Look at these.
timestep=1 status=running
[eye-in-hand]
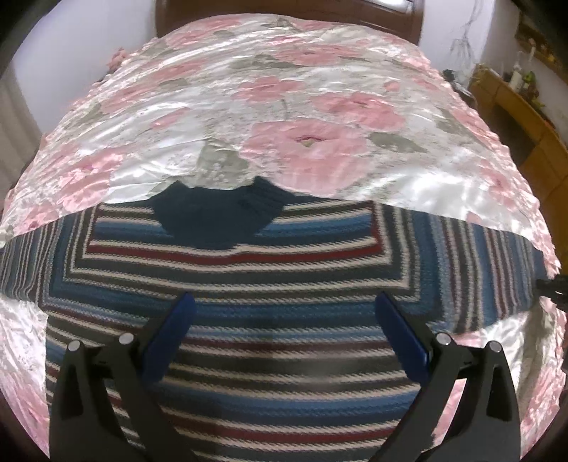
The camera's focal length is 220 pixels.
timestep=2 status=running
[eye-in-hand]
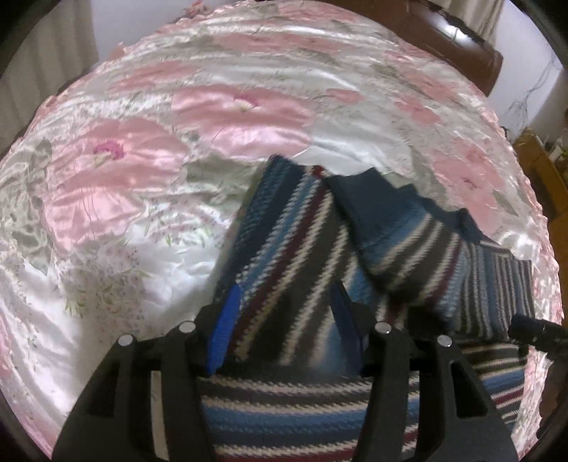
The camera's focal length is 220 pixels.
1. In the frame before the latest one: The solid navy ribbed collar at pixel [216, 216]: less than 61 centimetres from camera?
Yes
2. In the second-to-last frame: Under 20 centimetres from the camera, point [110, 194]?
No
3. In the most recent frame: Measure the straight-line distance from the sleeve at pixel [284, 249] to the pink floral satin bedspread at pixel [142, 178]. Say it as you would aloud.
Sixteen centimetres
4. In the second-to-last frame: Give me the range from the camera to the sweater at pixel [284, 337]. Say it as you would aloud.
Twenty centimetres
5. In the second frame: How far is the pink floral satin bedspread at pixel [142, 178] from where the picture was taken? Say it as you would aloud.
Eighteen centimetres
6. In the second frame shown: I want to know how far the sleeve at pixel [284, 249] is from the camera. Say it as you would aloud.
Seventeen centimetres
